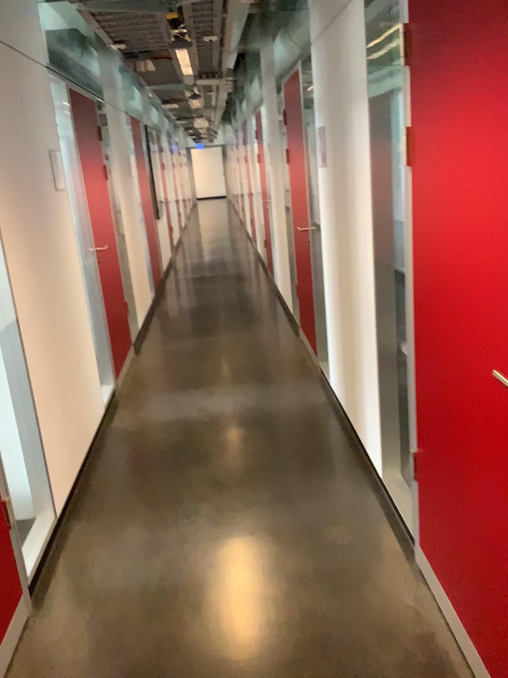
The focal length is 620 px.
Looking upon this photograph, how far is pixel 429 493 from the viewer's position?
2.18m

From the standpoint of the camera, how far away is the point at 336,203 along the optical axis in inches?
117

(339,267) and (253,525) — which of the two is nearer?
(253,525)

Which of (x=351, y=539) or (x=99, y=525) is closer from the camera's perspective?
(x=351, y=539)

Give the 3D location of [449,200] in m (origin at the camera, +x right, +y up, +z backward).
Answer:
(0.54, 0.38, -1.69)

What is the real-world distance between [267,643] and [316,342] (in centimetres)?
280

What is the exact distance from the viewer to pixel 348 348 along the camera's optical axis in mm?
3259

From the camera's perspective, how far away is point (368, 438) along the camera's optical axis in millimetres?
3206

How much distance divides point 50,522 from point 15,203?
1.36 metres

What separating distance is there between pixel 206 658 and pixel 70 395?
1.57 m

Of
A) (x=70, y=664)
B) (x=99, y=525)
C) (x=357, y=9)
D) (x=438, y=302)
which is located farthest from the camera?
(x=99, y=525)

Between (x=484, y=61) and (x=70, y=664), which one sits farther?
(x=70, y=664)

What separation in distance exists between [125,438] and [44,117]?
189cm

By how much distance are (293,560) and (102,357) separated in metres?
2.22

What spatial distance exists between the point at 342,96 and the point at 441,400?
1.53 meters

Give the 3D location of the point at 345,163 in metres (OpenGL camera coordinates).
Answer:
(0.41, 0.79, -2.76)

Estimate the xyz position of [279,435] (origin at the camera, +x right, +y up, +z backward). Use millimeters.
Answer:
(149, -573, -3681)

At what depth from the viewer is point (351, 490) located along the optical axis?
299cm

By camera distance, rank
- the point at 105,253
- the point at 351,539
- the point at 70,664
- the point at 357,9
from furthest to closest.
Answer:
the point at 105,253, the point at 351,539, the point at 357,9, the point at 70,664

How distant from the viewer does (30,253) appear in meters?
2.72

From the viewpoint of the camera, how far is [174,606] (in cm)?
232

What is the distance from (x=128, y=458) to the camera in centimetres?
354

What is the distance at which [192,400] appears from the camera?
4.35 meters
